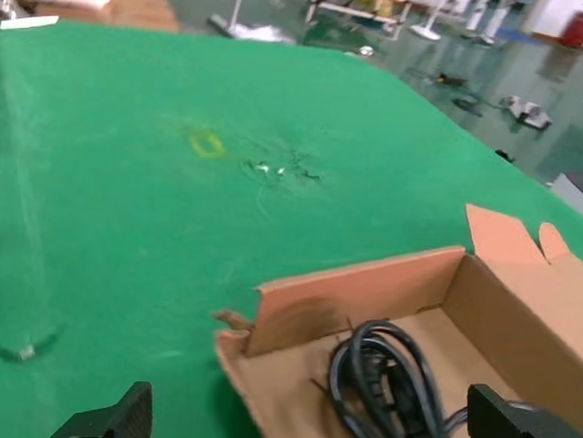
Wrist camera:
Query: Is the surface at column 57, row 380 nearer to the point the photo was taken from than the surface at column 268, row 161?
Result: Yep.
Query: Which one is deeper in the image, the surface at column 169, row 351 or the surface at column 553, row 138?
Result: It would be the surface at column 553, row 138.
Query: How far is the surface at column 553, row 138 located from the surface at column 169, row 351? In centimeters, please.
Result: My estimate is 385.4 cm.
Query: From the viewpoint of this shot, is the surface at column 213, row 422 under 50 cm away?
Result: Yep.
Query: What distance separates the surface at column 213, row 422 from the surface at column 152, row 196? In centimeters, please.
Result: 18.9 cm or so.
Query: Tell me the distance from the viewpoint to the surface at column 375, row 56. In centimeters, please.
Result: 386.9 cm or so.
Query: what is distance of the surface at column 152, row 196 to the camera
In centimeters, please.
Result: That's 36.1 cm.
